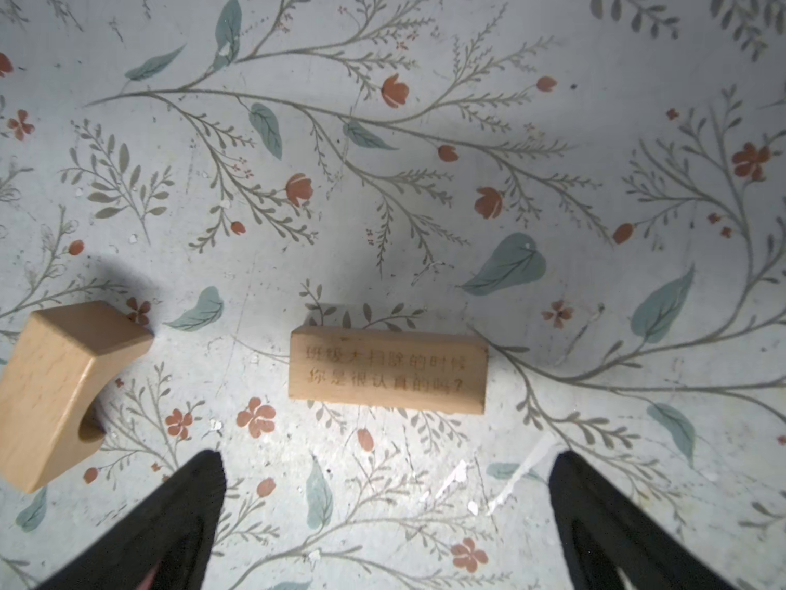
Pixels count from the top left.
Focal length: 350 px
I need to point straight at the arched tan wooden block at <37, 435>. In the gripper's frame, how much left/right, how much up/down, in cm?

To center the arched tan wooden block at <37, 435> on the tool axis, the gripper moves 12.9 cm left and 2.2 cm down.

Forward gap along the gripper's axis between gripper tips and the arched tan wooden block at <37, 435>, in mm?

The along-axis distance from the fingertips to the arched tan wooden block at <37, 435> works out to 29 mm.

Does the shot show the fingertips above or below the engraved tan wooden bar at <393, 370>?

The fingertips appear below the engraved tan wooden bar at <393, 370> in the shot.

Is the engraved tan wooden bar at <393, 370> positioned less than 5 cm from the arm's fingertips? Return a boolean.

true

